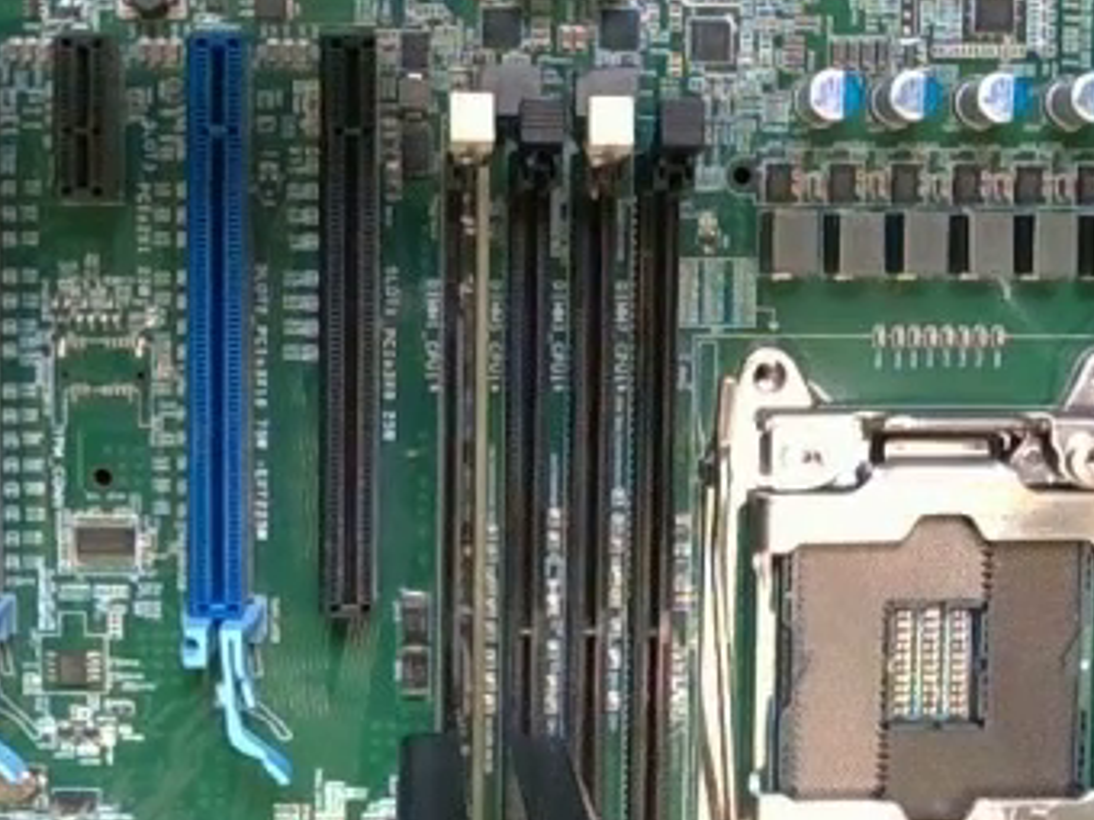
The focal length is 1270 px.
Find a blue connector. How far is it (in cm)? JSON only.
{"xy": [220, 612], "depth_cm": 19.7}
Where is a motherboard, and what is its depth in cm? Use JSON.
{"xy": [226, 284], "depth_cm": 19.6}
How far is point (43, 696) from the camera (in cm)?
20.7
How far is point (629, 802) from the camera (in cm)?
20.7
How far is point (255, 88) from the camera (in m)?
0.203
